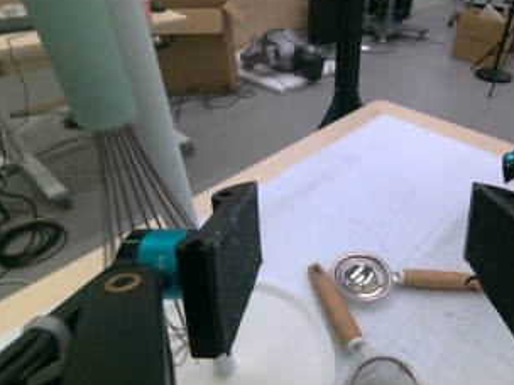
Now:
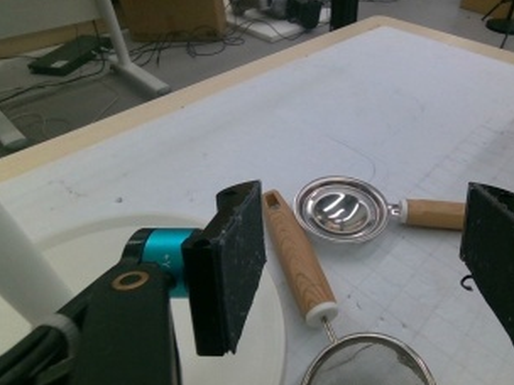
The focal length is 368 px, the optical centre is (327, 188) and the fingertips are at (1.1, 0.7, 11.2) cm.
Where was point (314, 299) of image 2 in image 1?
[350, 336]
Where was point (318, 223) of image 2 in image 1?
[347, 286]
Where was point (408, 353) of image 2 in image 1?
[405, 366]
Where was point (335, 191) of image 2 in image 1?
[357, 263]
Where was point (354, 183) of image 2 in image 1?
[368, 256]
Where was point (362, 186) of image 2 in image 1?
[374, 259]
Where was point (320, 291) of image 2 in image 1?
[353, 330]
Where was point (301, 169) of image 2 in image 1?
[332, 246]
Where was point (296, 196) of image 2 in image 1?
[331, 267]
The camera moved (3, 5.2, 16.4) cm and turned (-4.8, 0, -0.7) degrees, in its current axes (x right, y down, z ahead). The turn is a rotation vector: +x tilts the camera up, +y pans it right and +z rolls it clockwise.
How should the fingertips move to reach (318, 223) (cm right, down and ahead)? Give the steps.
In image 1: (347, 286)
Lens distortion: small
Without the rotation = (347, 286) rotated by (4.8, 0, 0.7) degrees = (346, 254)
Disparity in y = 254 - 223 = 31 px
Pixels from centre = 254 - 188 = 66 px
Depth = (focal length * move down - pixels from centre * move ahead) / disparity = (368 * 5.2 - 66 * 16.4) / 31 = (1913.6 - 1082.4) / 31 = 831.2 / 31 = 26.8 cm
Right of the camera = (x - centre x) * depth / focal length = (318 - 327) * 26.8 / 368 = -0.7 cm
Down from the camera = (y - centre y) * depth / focal length = (223 - 188) * 26.8 / 368 = 2.5 cm
From the fingertips = (right, down, depth) - fingertips = (-0.7, 2.5, 26.8) - (1.1, 0.7, 11.2) = (-1.8, 1.8, 15.6) cm
Between the fingers? no
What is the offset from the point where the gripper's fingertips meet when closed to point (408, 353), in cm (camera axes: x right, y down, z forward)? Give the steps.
In image 1: (405, 366)
Lens distortion: small
Without the rotation = (405, 366) rotated by (4.8, 0, 0.7) degrees = (400, 330)
Disparity in y = 330 - 353 = -23 px
Pixels from centre = 330 - 188 = 142 px
Depth = (focal length * move down - pixels from centre * move ahead) / disparity = (368 * 5.2 - 142 * 16.4) / (-23) = (1913.6 - 2328.8) / (-23) = -415.2 / (-23) = 18.1 cm
Right of the camera = (x - centre x) * depth / focal length = (408 - 327) * 18.1 / 368 = 4.0 cm
Down from the camera = (y - centre y) * depth / focal length = (353 - 188) * 18.1 / 368 = 8.1 cm
From the fingertips = (right, down, depth) - fingertips = (4.0, 8.1, 18.1) - (1.1, 0.7, 11.2) = (2.9, 7.4, 6.9) cm
Between the fingers? no
